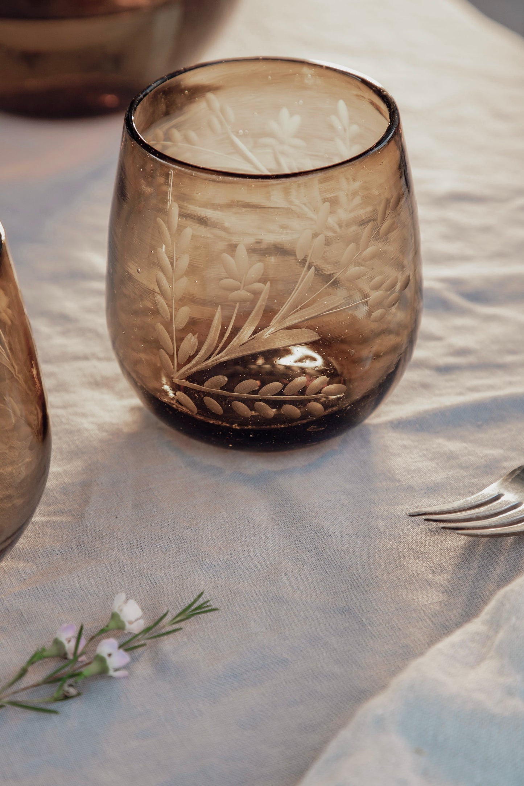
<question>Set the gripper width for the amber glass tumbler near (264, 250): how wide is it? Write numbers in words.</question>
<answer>Nine centimetres</answer>
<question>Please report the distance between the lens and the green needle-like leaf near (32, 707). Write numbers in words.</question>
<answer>Twenty-nine centimetres</answer>
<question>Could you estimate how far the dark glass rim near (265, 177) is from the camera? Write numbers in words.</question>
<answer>Thirty-one centimetres</answer>
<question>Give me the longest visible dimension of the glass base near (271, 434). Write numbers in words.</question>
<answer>Six centimetres</answer>
